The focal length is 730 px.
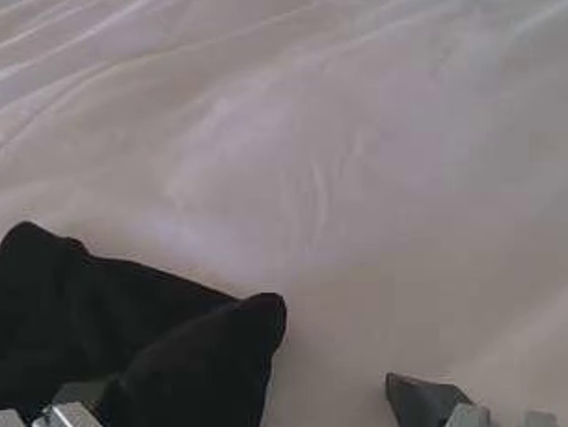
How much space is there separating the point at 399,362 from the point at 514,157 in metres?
0.116

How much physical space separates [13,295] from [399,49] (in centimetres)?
24.7

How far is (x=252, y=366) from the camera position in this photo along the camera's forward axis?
0.663ft

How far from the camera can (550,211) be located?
0.851 ft

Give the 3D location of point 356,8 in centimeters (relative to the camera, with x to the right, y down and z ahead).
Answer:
(4.7, -13.5, 48.9)

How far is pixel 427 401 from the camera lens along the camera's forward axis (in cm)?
16.5

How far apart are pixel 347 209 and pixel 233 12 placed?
302 millimetres

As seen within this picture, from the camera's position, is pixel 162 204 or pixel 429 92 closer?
pixel 162 204

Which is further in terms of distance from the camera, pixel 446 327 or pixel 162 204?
pixel 162 204

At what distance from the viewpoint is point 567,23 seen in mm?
388

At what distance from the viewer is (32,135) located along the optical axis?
1.232ft

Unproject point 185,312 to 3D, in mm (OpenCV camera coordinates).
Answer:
(-32, 32, 232)

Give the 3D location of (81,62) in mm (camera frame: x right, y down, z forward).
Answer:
(-137, -101, 482)

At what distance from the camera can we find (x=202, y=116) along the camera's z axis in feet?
1.201

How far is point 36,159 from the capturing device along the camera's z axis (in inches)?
13.89

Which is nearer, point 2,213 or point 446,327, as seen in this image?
point 446,327

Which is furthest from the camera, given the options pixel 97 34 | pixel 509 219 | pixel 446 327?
pixel 97 34

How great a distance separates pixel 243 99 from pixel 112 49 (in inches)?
6.47

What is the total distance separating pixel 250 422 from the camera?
19.1cm

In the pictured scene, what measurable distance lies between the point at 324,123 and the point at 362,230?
8.4 centimetres

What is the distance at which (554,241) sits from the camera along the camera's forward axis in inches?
9.70

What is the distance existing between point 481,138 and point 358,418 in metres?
0.150

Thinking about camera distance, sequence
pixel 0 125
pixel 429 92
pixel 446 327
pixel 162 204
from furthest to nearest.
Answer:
1. pixel 0 125
2. pixel 429 92
3. pixel 162 204
4. pixel 446 327
